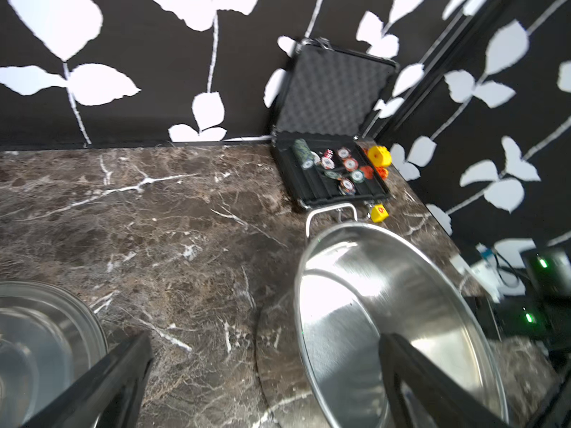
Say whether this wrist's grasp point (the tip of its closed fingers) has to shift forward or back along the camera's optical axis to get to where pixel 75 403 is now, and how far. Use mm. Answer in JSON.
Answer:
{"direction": "back", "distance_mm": 40}

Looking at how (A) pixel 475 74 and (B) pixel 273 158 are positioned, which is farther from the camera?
(A) pixel 475 74

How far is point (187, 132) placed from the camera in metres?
0.535

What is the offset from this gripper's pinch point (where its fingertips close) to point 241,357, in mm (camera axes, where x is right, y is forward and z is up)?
(-58, 255, -148)

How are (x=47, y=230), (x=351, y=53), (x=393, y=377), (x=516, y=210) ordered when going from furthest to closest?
(x=516, y=210) → (x=351, y=53) → (x=47, y=230) → (x=393, y=377)

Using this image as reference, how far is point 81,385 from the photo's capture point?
6.2cm

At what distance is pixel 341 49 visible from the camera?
0.526 meters

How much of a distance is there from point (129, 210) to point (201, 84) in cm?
27.0

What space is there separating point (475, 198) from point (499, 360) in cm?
38.7

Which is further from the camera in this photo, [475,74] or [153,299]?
[475,74]

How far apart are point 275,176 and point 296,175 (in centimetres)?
5.0

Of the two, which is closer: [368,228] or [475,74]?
[368,228]

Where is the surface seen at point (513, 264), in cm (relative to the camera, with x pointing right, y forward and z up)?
(59.5, 69.3, -12.4)

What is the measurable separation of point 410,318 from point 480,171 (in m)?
0.531

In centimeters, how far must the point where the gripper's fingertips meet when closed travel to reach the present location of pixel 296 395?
30.2

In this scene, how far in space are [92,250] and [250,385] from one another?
0.979 feet

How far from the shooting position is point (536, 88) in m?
0.607

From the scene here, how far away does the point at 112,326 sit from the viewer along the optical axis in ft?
1.005

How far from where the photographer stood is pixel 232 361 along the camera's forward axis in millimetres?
344

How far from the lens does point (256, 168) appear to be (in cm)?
56.2

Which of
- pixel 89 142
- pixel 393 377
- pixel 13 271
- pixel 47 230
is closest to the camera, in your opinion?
pixel 393 377

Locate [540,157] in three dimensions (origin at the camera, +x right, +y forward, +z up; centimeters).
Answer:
(59.9, 62.1, 12.6)

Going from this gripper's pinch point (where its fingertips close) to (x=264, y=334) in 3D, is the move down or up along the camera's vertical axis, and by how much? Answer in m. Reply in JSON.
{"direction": "down", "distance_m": 0.121}

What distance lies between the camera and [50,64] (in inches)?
13.04

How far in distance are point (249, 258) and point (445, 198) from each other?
2.214ft

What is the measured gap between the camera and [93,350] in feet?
0.937

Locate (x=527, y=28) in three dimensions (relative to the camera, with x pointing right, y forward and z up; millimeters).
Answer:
(558, 600, 404)
